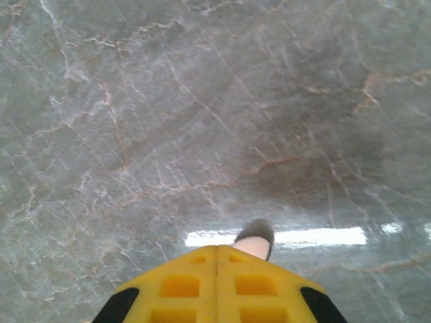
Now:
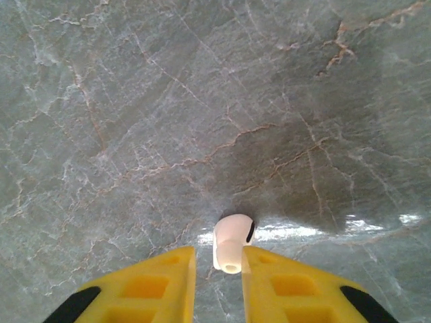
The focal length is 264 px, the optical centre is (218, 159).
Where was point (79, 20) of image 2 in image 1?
[116, 43]
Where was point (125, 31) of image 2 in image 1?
[161, 59]
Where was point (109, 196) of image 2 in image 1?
[126, 209]
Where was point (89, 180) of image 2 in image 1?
[108, 192]
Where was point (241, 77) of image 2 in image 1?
[271, 113]
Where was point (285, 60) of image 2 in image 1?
[314, 102]
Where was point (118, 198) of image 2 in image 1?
[135, 212]
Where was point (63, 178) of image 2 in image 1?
[80, 189]
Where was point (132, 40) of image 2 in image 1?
[167, 67]
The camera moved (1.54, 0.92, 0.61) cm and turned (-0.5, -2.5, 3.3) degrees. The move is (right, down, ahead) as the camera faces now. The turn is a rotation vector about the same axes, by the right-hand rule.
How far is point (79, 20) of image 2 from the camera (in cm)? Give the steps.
In image 1: (116, 43)
Lens distortion: small
Without the rotation = (116, 43) rotated by (0.5, 2.5, -3.3) degrees = (122, 48)
Disparity in x = 122 - 79 = 43 px
Pixels from centre = 122 - 218 = -96 px
Depth = (focal length * move right - pixels from centre * move ahead) / disparity = (264 * 1.54 - (-96) * 0.61) / 43 = (406.56 - (-58.56)) / 43 = 465.12 / 43 = 10.8 cm
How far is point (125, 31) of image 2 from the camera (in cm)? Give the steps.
In image 1: (161, 59)
Lens distortion: small
Without the rotation = (161, 59) rotated by (0.5, 2.5, -3.3) degrees = (167, 60)
Disparity in x = 167 - 125 = 42 px
Pixels from centre = 167 - 218 = -51 px
Depth = (focal length * move right - pixels from centre * move ahead) / disparity = (264 * 1.54 - (-51) * 0.61) / 42 = (406.56 - (-31.11)) / 42 = 437.67 / 42 = 10.4 cm
